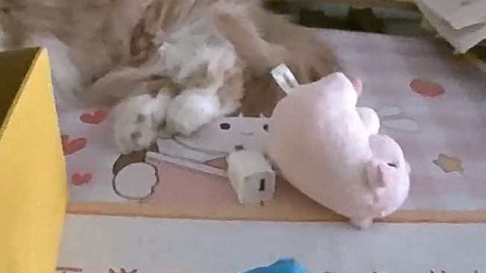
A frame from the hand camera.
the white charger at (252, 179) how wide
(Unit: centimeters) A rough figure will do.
about 3 centimeters

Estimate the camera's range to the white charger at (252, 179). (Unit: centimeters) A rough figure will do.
about 39 centimeters

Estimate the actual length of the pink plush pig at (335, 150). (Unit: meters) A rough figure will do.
about 0.11 meters

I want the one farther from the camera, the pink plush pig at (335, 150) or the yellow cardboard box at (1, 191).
the pink plush pig

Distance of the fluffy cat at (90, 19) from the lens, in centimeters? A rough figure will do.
about 49 centimeters

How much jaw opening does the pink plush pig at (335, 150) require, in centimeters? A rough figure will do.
about 8 centimeters

